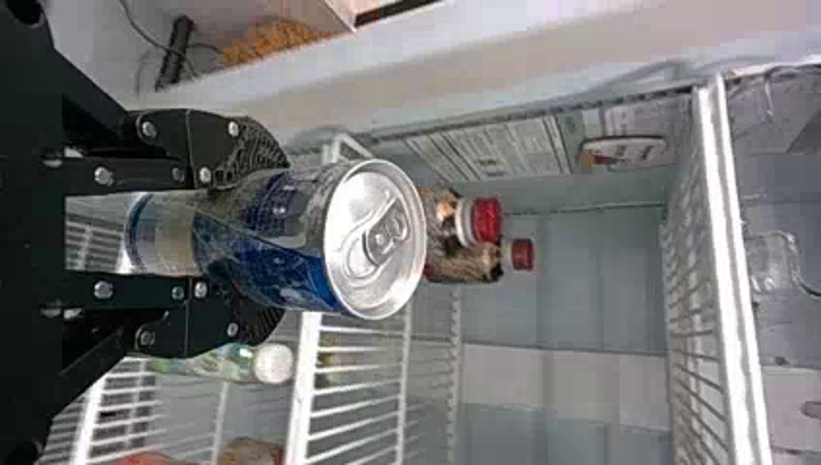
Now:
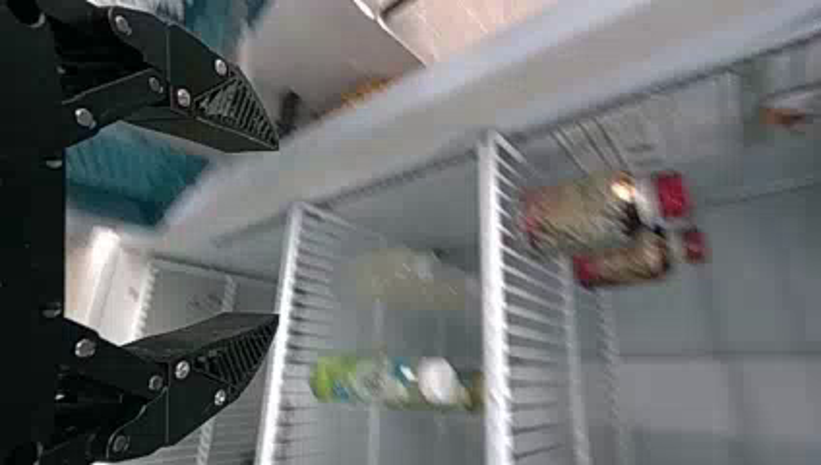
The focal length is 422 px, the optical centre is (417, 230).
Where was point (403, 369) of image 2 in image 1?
[243, 352]
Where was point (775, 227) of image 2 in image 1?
[600, 241]
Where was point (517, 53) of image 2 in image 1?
[356, 64]
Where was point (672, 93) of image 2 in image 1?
[505, 123]
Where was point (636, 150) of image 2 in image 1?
[483, 162]
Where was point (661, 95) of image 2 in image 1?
[495, 123]
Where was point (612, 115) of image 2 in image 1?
[455, 132]
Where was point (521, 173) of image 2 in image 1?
hidden
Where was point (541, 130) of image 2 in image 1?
[390, 136]
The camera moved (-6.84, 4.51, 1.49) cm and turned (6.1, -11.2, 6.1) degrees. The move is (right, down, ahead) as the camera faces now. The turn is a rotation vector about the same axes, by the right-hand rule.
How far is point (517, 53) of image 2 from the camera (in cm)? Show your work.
Same point in image 1: (356, 64)
Lens distortion: small
Corrected for the turn = (356, 64) rotated by (-6.1, 11.2, -6.1) degrees = (425, 118)
Shift in x = 425 - 517 = -92 px
Pixels from centre = 425 - 417 = 8 px
Depth = (focal length · move right - pixels from centre · move ahead) / shift = (422 · (-6.84) - 8 · 1.49) / (-92) = (-2886.48 - 11.92) / (-92) = -2898.4 / (-92) = 31.5 cm
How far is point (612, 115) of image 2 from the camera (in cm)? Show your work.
Same point in image 1: (455, 132)
Lens distortion: small
Corrected for the turn = (455, 132) rotated by (-6.1, 11.2, -6.1) degrees = (530, 168)
Shift in x = 530 - 612 = -82 px
Pixels from centre = 530 - 417 = 113 px
Depth = (focal length · move right - pixels from centre · move ahead) / shift = (422 · (-6.84) - 113 · 1.49) / (-82) = (-2886.48 - 168.37) / (-82) = -3054.85 / (-82) = 37.3 cm
